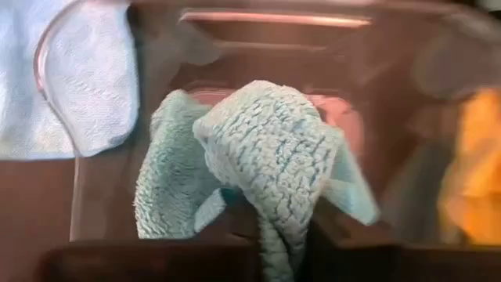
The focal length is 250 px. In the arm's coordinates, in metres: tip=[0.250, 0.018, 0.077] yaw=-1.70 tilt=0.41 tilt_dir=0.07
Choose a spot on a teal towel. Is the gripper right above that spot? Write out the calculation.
Teal towel: pixel (257, 157)
Where the gripper would land: (273, 170)
Error right in the picture ≈ -0.007 m
Error up in the picture ≈ 0.012 m
Picture right, in the arm's axes = (cos(yaw), sin(yaw)) = (cos(-1.70), sin(-1.70)) = (-0.129, -0.992)
Picture up, in the arm's axes = (-sin(yaw), cos(yaw)) = (0.992, -0.129)
Move = error right × picture right + error up × picture up = -0.007 × (-0.129, -0.992) + 0.012 × (0.992, -0.129) = (0.013, 0.005) m
Target = tip + move = (0.250, 0.018) + (0.013, 0.005) = (0.263, 0.023) m
Distance to move = √(0.013² + 0.005²) = 0.014 m
Lined up (within 0.02 m)? 0.014 < 0.02, so yes
